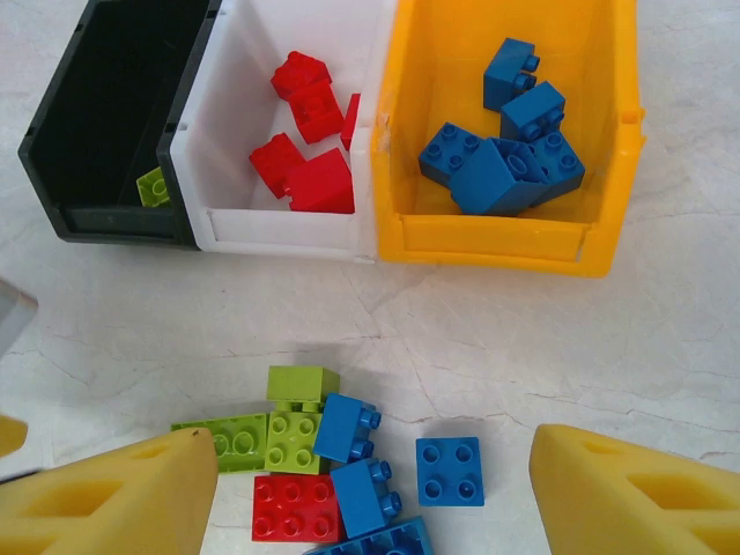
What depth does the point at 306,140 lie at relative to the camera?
332mm

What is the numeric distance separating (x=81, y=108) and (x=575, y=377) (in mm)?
374

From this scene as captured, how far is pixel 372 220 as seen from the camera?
0.24 metres

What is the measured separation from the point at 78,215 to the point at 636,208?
1.190 feet

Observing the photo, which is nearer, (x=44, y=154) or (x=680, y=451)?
(x=680, y=451)

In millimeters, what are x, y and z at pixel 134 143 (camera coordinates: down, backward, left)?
(-112, -375, 191)

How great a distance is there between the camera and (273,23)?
323 millimetres

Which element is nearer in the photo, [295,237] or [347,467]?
[347,467]

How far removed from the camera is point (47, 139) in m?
0.31

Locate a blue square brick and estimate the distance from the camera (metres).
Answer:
[449, 470], 0.222 metres

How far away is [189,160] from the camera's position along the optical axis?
0.26 metres

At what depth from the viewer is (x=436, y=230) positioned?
24.2 cm

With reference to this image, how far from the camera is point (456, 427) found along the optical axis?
0.25 m

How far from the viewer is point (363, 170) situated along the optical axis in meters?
0.23

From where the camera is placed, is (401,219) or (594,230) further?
(401,219)

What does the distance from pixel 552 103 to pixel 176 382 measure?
290mm

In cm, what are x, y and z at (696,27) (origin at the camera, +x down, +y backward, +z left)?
(-16.3, -29.1, -21.4)

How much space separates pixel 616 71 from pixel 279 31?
0.23 m
